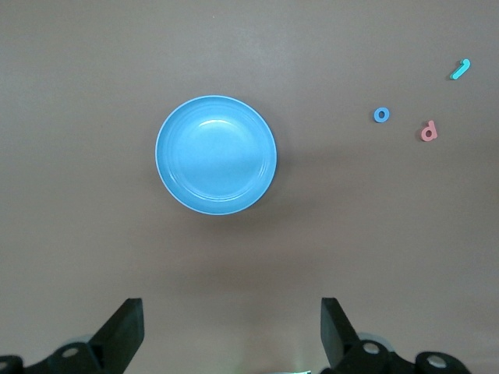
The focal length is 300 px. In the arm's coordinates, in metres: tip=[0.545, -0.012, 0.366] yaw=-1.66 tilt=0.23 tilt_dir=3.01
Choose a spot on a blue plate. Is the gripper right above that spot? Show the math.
Blue plate: at (217, 153)
Spot straight below the gripper: (247, 160)
Gap right in the picture ~ -0.049 m
Gap up in the picture ~ 0.012 m
Picture right, in the arm's axes = (cos(yaw), sin(yaw)) = (cos(-1.66), sin(-1.66)) = (-0.089, -0.996)
Picture up, in the arm's axes = (-sin(yaw), cos(yaw)) = (0.996, -0.089)
Move = gap right * picture right + gap up * picture up = -0.049 * (-0.089, -0.996) + 0.012 * (0.996, -0.089) = (0.016, 0.048) m
New position = tip + move = (0.545, -0.012) + (0.016, 0.048) = (0.561, 0.036) m
Length of the move = sqrt(0.016**2 + 0.048**2) = 0.051 m
Lined up (within 0.02 m)? 0.051 >= 0.02, so no
